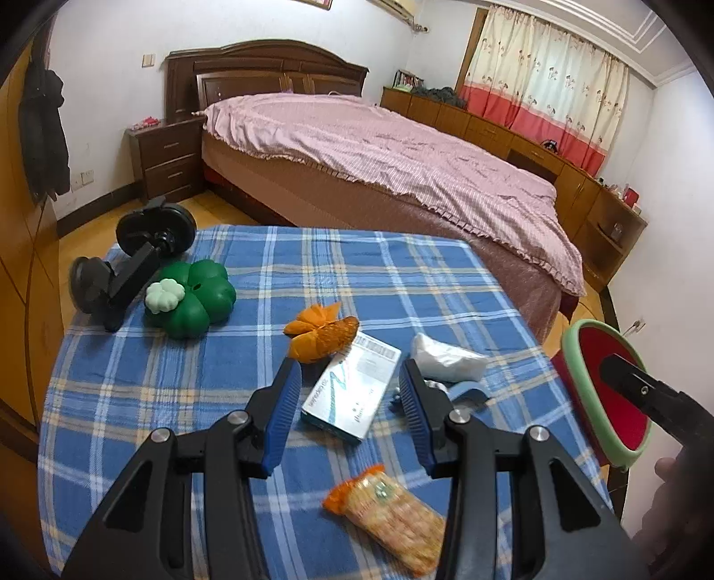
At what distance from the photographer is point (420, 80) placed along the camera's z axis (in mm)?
2632

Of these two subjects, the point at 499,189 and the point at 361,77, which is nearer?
the point at 499,189

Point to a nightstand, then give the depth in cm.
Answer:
[168, 161], 115.4 cm

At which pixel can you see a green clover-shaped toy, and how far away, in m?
(192,297), 0.216 m

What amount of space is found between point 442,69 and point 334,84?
1606 mm

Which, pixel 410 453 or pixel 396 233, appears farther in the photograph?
pixel 396 233

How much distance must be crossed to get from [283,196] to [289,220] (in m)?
0.10

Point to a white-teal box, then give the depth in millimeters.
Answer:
[353, 391], 196 millimeters

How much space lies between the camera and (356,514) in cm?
13.1

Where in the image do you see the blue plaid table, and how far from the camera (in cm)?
[366,277], 32.2 cm

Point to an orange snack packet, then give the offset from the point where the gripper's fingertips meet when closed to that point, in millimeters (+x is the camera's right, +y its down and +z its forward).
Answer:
[388,515], offset (22, 105, 0)

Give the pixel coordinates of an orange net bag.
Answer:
(319, 335)

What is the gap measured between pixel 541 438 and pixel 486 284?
0.33 m

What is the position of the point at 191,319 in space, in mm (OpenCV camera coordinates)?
(-140, 21, 206)

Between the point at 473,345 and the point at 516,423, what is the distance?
9.9 centimetres

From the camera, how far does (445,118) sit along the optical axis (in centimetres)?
251.2

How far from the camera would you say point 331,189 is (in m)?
0.92

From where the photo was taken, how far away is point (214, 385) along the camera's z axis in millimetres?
192

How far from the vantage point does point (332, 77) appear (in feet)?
6.55

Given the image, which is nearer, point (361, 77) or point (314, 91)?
point (314, 91)

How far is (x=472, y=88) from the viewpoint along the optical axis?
2.28 meters

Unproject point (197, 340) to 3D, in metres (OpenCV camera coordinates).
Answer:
(-0.141, 0.041, 0.216)

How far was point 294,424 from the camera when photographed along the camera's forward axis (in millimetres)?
186
